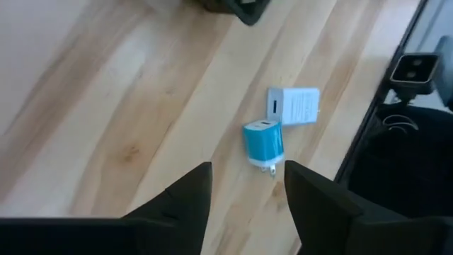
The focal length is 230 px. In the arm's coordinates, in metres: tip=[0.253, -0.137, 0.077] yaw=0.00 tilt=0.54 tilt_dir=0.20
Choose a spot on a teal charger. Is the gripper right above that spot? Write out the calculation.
Teal charger: at (262, 131)
Spot straight below the gripper: (184, 130)
Offset right in the image ≈ 0.058 m
Offset up in the image ≈ -0.003 m
Image right, in the arm's axes = (cos(yaw), sin(yaw)) = (cos(0.00), sin(0.00)) = (1.000, 0.000)
Image up, in the arm's axes = (-sin(yaw), cos(yaw)) = (0.000, 1.000)
Move = offset right * image right + offset up * image up = 0.058 * (1.000, 0.000) + (-0.003) * (0.000, 1.000) = (0.058, -0.003) m
New position = tip + move = (0.253, -0.137) + (0.058, -0.003) = (0.311, -0.140) m
Distance to move = sqrt(0.058^2 + (-0.003)^2) = 0.058 m
Lined up (within 0.02 m)? 0.058 >= 0.02, so no
